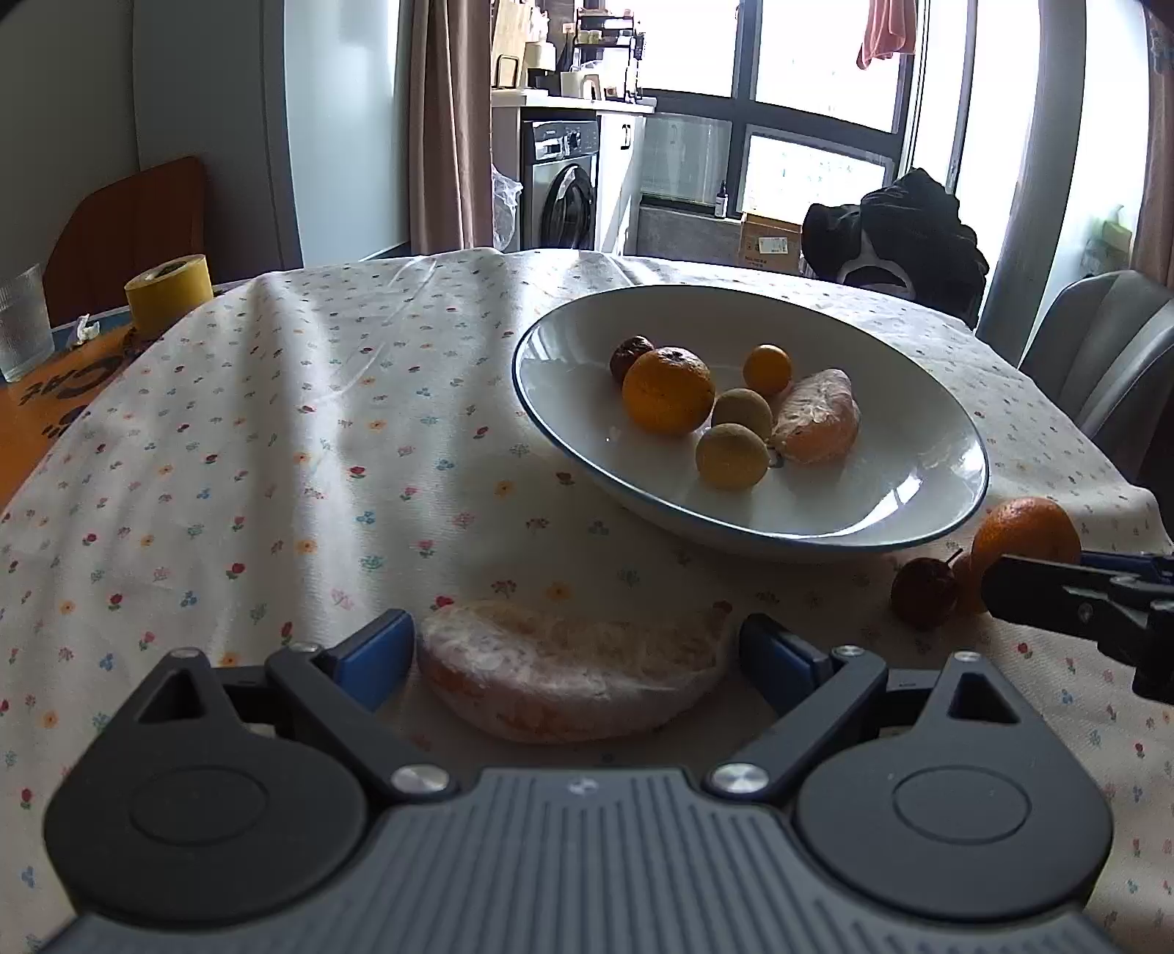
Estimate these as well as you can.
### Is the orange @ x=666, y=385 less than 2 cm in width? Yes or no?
No

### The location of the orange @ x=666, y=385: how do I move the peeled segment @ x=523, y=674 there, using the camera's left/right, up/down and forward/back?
4.7 cm to the right; 8.4 cm up; 9.3 cm forward

